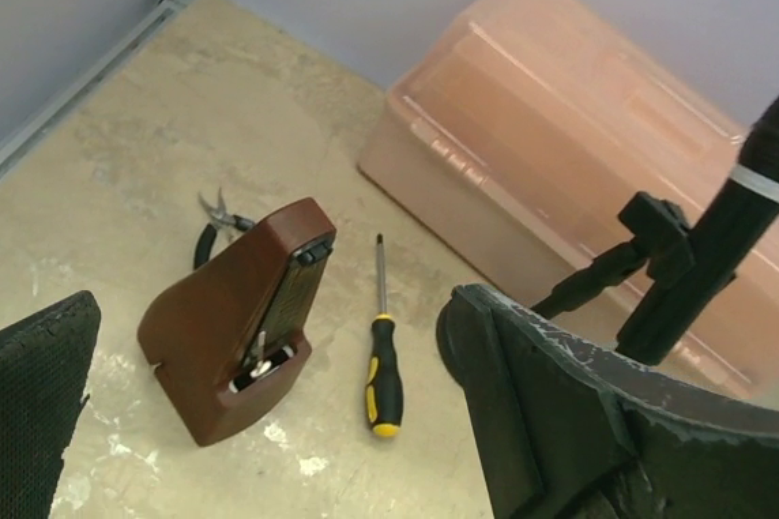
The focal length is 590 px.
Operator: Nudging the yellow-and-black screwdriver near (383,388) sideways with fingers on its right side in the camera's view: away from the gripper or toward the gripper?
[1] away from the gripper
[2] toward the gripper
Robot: [2] toward the gripper
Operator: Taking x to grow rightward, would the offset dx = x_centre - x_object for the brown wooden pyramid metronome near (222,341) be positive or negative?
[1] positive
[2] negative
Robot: [1] positive
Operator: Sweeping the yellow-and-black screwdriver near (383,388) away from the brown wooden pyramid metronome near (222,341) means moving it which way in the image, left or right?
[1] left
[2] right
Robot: [2] right
